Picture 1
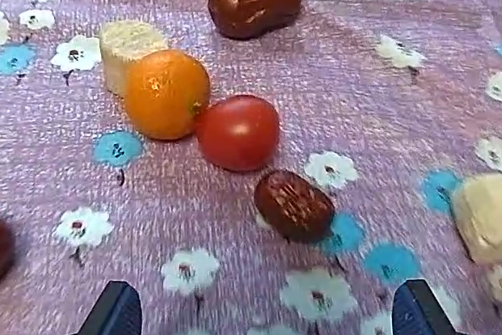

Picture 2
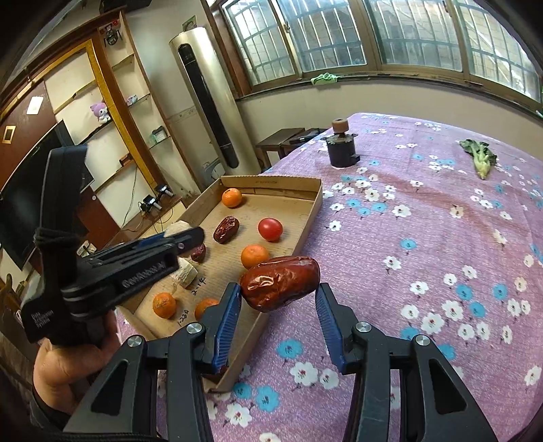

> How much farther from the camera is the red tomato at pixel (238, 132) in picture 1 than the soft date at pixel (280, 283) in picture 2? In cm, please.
7.7 centimeters
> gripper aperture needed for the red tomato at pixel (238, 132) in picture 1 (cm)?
3.4 centimeters
